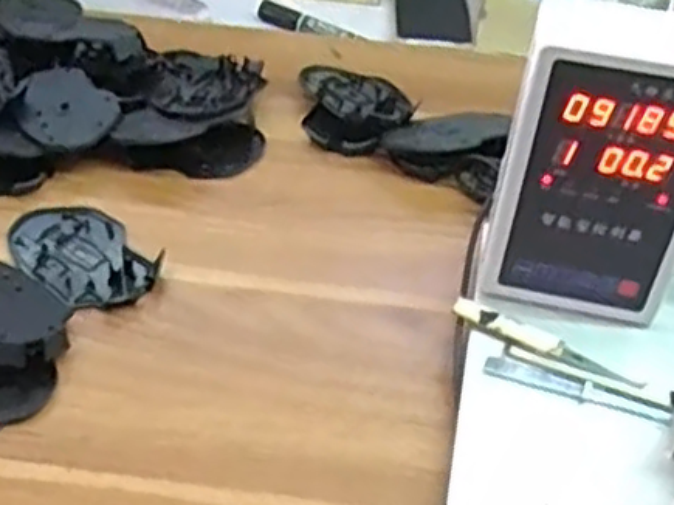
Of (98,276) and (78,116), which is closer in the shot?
(98,276)

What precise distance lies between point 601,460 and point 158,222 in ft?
1.120

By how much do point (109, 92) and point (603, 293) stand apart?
412mm

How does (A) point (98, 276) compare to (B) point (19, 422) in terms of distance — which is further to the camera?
(A) point (98, 276)

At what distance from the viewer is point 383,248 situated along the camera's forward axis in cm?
67.2

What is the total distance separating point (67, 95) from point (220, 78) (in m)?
0.129

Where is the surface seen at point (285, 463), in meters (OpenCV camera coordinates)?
(-0.029, 0.119, 0.534)

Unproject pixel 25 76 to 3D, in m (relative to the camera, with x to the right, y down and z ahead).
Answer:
(-0.249, -0.141, 0.748)

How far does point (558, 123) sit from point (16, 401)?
13.51 inches

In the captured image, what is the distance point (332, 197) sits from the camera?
2.343 feet

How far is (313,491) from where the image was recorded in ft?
1.711

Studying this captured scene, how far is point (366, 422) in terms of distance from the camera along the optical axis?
0.557 m

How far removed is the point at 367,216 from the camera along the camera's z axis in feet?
2.295

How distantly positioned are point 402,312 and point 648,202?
171 millimetres

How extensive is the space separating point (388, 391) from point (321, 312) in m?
0.080

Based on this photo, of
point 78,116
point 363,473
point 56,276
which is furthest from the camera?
point 78,116

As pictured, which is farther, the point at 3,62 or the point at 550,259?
the point at 3,62

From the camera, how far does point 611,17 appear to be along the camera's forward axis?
514 mm

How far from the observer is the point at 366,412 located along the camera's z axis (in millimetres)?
562

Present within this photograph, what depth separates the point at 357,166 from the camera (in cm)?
74.1

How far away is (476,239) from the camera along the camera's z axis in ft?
2.011

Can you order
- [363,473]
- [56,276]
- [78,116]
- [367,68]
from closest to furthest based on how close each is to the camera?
[363,473] < [56,276] < [78,116] < [367,68]

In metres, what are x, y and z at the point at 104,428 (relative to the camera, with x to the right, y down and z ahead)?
(-0.133, 0.101, 0.538)
